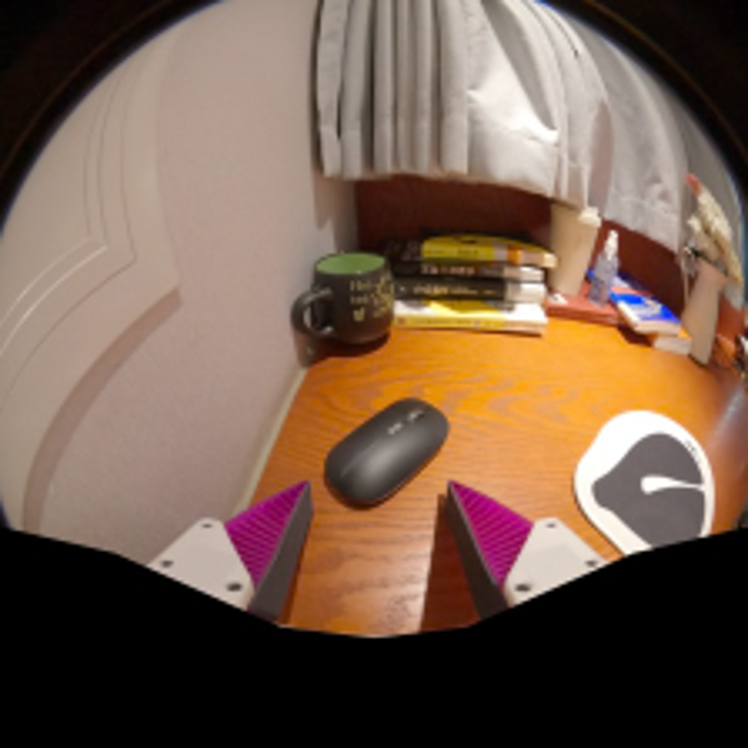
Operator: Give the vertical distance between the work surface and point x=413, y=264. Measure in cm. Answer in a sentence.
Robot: Relative to the work surface, the height of point x=413, y=264 is 6.8 cm.
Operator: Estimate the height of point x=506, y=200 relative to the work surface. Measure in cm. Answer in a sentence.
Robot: Measured up from the work surface, point x=506, y=200 is at 15.8 cm.
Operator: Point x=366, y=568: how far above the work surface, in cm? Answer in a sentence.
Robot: Relative to the work surface, the height of point x=366, y=568 is 0.0 cm.
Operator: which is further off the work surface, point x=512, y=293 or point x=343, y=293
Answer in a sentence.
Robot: Of point x=512, y=293 and point x=343, y=293, point x=343, y=293 is higher.
